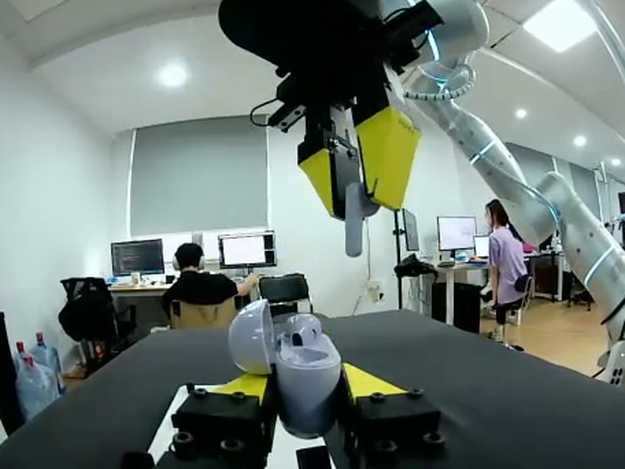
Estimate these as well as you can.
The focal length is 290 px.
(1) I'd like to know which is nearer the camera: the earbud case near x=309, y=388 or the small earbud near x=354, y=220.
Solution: the earbud case
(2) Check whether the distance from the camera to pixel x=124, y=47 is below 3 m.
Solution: Yes
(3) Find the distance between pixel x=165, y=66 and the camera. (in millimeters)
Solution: The camera is 1774 mm from pixel x=165, y=66.
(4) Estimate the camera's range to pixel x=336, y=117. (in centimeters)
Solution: Approximately 15.5 cm.
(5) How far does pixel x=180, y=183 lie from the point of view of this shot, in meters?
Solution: Somewhere near 2.747 m.
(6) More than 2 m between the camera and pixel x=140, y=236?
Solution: Yes
